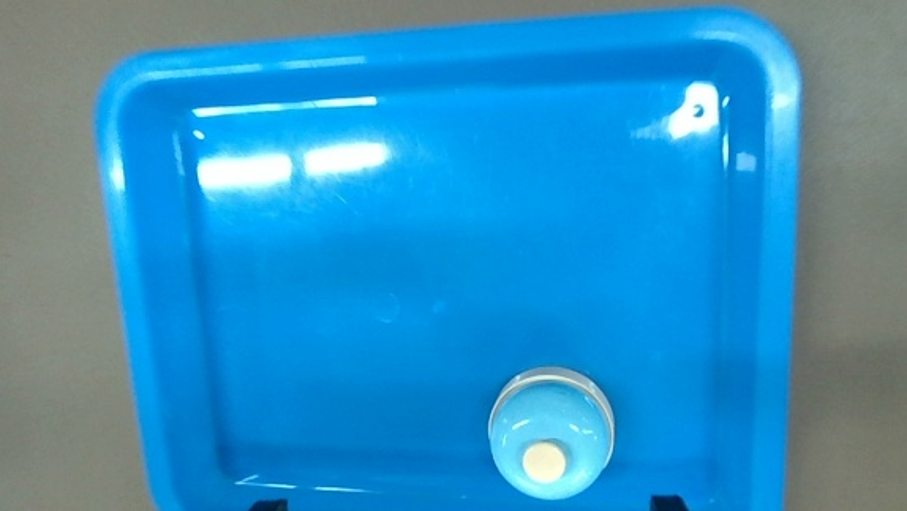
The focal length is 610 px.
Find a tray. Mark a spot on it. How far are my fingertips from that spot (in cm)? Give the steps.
Where the fingertips would meet: pixel (468, 508), depth ≈ 16.4 cm
Tray: pixel (384, 223), depth ≈ 31.9 cm
Ahead = object depth − fingertip depth = 31.9 − 16.4 = 15.5 cm
Right of the fingertips ≈ -5.4 cm
Down from the fingertips ≈ -9.2 cm
Distance = √(ahead² + right² + down²) = √(15.5² + (-5.4)² + (-9.2)²) = 18.8 cm
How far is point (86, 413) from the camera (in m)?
0.376
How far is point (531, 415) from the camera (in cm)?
29.1
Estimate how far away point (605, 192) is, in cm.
29.8
